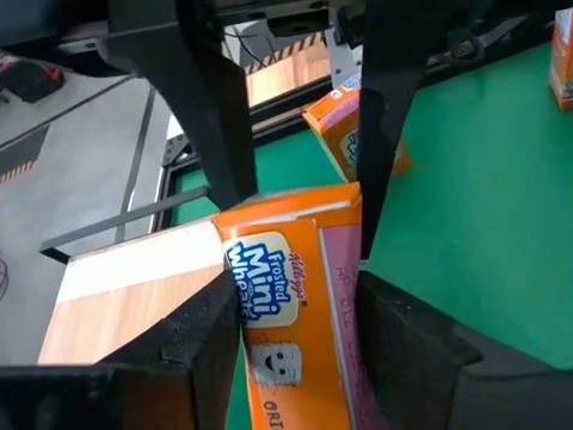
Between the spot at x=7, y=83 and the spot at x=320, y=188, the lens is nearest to the spot at x=320, y=188.
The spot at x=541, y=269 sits 13.3 inches from the camera.
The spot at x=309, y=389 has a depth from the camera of 3.6 inches.
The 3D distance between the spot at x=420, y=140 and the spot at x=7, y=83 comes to 159.9 inches.
